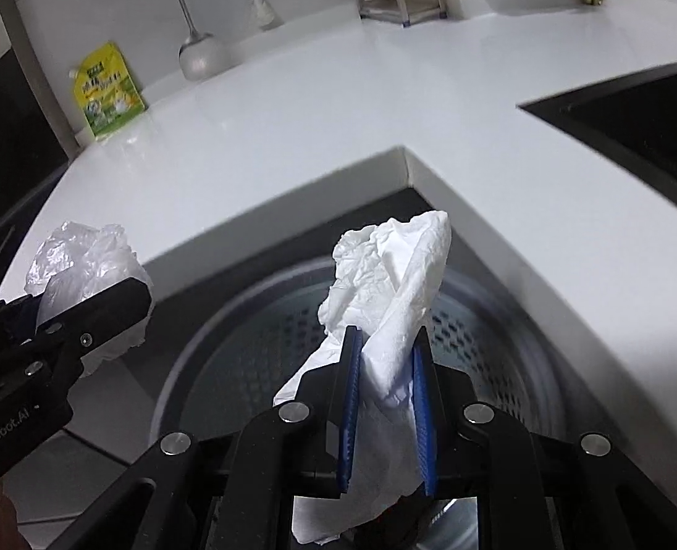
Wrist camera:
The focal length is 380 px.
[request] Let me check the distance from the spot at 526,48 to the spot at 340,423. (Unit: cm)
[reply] Somewhere around 43.4 cm.
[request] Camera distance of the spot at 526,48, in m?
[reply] Its depth is about 0.332 m.
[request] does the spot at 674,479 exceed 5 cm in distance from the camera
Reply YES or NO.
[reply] YES
